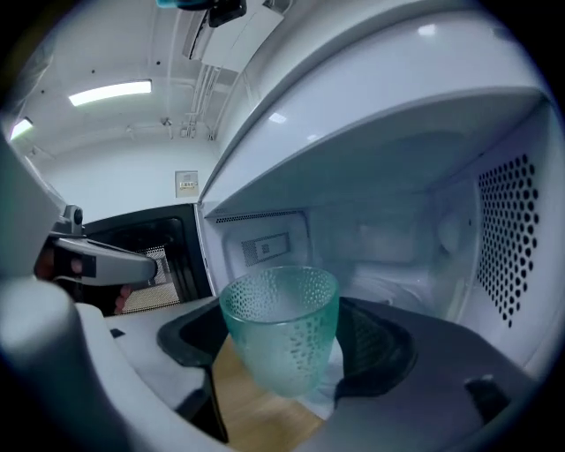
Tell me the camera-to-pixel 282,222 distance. Pixel 282,222 lies at roughly 326 mm from the camera.
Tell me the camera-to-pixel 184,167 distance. Pixel 184,167 lies at roughly 2182 mm from the camera.
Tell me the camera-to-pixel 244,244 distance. Pixel 244,244 lies at roughly 262 mm from the camera.
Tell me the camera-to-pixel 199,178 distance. Pixel 199,178 lies at roughly 2364 mm from the camera.
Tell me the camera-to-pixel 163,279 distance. Pixel 163,279 lies at roughly 176 mm from the camera.
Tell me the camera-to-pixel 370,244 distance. Pixel 370,244 lies at roughly 253 mm from the camera.
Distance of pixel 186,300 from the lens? From the viewpoint of this photo, pixel 186,300 is 189 mm away.
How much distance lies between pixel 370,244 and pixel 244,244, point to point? Pixel 244,244 lies at a distance from pixel 370,244 of about 262 mm.
